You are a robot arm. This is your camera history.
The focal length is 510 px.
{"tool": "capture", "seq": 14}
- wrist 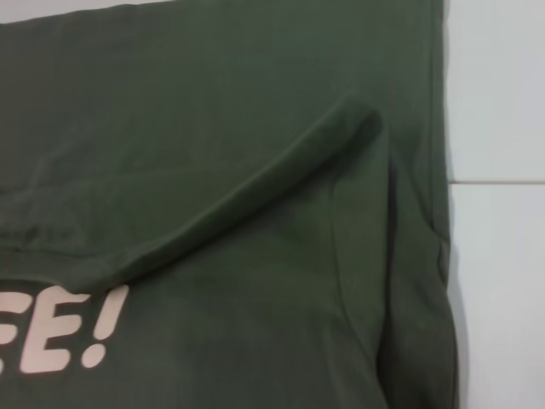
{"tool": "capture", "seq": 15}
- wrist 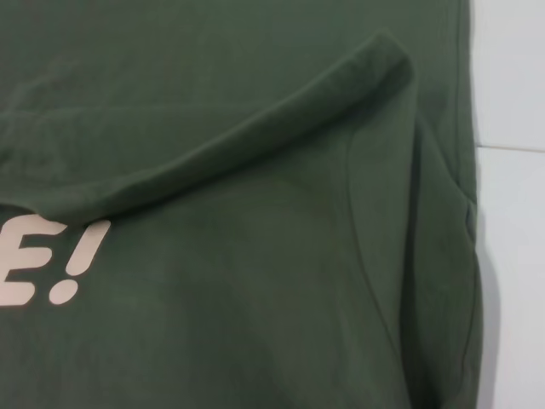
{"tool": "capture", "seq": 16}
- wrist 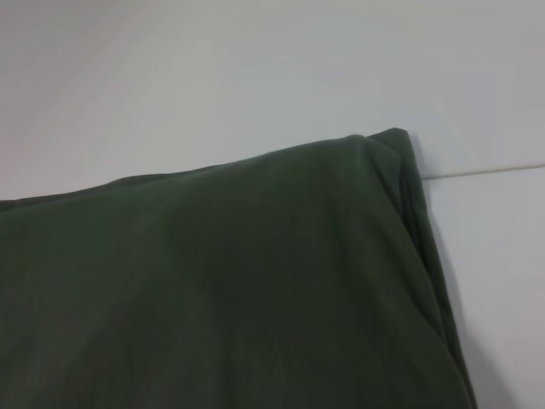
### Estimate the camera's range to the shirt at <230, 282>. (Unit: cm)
25.7

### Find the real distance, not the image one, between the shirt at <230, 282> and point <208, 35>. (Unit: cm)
28.5

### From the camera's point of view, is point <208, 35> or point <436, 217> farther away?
point <208, 35>

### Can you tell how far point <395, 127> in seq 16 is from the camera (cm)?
30.8

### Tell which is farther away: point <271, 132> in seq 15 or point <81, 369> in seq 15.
point <271, 132> in seq 15

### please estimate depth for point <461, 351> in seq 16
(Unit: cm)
21.7

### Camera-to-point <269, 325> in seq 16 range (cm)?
23.8

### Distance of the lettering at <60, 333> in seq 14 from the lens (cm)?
29.3

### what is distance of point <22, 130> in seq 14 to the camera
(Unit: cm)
41.4

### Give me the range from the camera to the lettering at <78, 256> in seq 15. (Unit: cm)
25.4

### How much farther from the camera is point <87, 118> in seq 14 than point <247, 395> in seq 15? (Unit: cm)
20.6

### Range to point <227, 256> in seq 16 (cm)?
26.7

